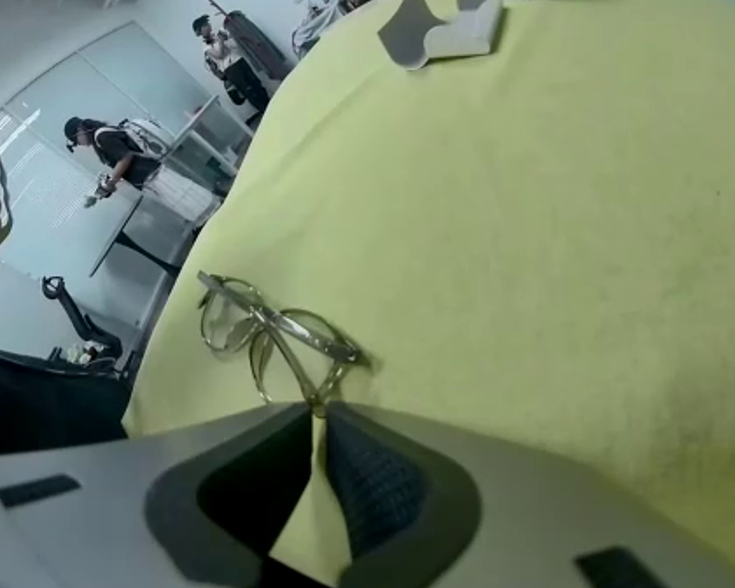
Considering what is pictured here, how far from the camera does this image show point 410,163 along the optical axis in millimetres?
161

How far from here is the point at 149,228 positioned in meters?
1.914

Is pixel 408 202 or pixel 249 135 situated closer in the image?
pixel 408 202

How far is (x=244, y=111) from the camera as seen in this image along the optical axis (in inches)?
108.49

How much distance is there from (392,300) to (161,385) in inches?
8.29

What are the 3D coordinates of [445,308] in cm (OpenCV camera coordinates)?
(3.3, 0.6, 11.3)

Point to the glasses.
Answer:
(265,331)

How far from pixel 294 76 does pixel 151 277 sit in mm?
2385

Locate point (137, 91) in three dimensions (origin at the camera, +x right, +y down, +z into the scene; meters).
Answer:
(-2.499, -2.273, 1.717)

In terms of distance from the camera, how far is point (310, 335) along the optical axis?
0.430 feet

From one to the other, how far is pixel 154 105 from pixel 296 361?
3696 millimetres

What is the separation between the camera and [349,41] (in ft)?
1.354

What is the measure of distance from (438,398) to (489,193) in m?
0.100

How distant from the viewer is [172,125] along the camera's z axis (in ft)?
7.106

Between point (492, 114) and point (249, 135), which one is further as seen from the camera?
point (249, 135)

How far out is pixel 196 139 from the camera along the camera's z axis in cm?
201.5

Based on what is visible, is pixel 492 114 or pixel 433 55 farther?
pixel 433 55

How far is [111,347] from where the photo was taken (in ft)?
4.258
